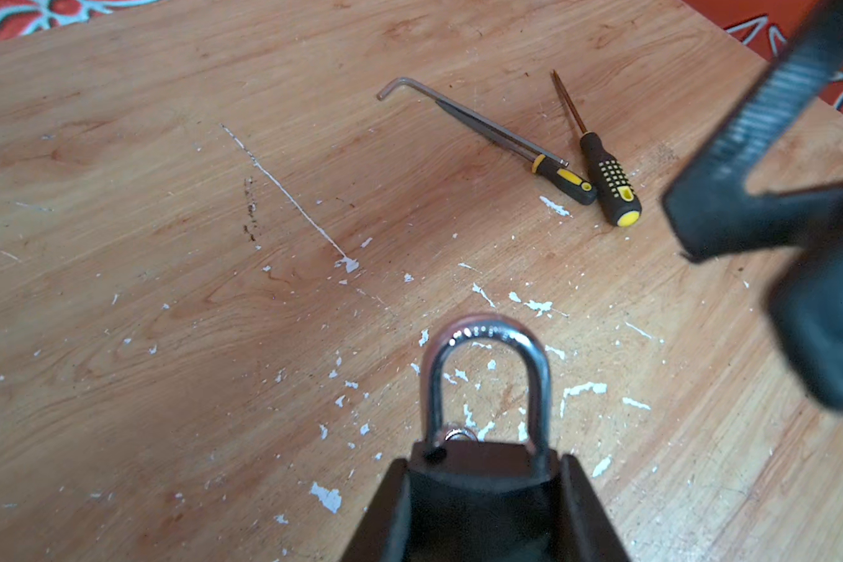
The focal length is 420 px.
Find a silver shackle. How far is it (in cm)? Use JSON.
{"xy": [497, 328], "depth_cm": 9.6}
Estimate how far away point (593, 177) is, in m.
0.365
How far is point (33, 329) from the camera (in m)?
0.263
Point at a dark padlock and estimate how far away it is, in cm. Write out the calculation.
Position in the image: (485, 504)
Edges: (411, 455), (556, 455)
Apparent size = 556 - 411 = 145 px
Physical size ≈ 3.1 cm
Distance from the camera = focal length × physical size / apparent size = 420 × 3.1 / 145 = 9.0 cm
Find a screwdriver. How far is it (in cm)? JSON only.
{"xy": [617, 196], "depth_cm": 34.4}
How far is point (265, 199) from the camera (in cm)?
33.1
